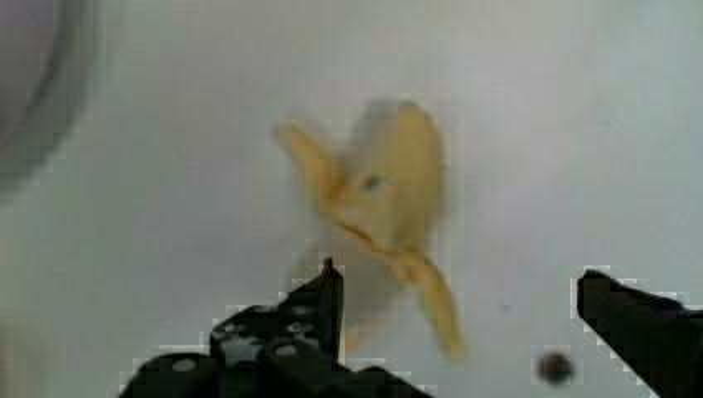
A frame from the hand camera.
Q: What is the depth value of the surface at (337, 375)? [cm]
A: around 9.3 cm
Q: Work out how far the surface at (271, 364) is from the camera's viewpoint. [cm]
A: around 10.0 cm
Q: distance from camera to the surface at (345, 241)? [cm]
A: around 22.7 cm
